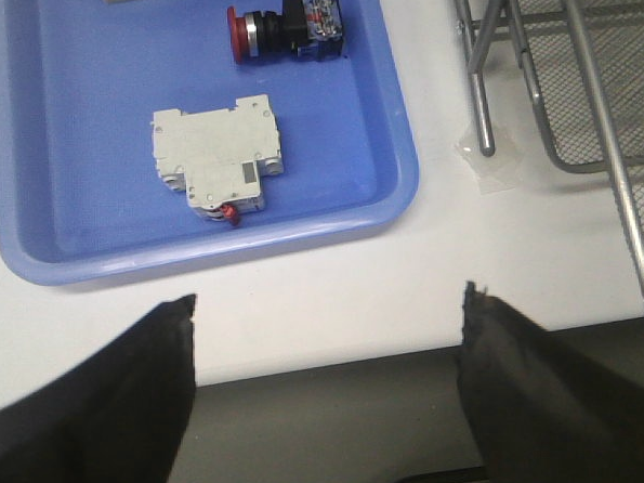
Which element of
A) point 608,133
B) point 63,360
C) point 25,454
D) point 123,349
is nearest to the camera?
point 25,454

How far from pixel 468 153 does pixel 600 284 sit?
12.1 cm

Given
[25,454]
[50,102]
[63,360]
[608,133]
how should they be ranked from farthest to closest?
[50,102] → [63,360] → [608,133] → [25,454]

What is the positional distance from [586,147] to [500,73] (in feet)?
0.261

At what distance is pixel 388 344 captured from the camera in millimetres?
346

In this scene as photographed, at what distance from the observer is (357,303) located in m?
0.350

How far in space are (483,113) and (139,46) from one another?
0.248m

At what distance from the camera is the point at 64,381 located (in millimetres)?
82

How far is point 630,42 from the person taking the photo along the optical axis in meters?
0.376

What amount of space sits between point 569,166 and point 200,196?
22.3 cm

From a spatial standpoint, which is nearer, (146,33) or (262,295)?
(262,295)

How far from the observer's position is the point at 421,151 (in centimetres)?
37.0

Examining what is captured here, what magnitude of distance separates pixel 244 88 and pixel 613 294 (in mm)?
285

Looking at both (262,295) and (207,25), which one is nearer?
(262,295)

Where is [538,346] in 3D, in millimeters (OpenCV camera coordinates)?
(36, 17, 90)

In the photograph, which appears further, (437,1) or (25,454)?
(437,1)

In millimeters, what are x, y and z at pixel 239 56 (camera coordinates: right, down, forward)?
(-56, -125, 355)

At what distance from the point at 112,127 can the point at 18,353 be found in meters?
0.157

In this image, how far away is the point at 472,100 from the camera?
14.37 inches

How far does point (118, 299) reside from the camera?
347mm

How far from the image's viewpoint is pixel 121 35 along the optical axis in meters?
0.377

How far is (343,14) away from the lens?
1.242ft

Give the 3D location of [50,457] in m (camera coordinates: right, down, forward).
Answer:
(-0.033, 0.026, 0.066)
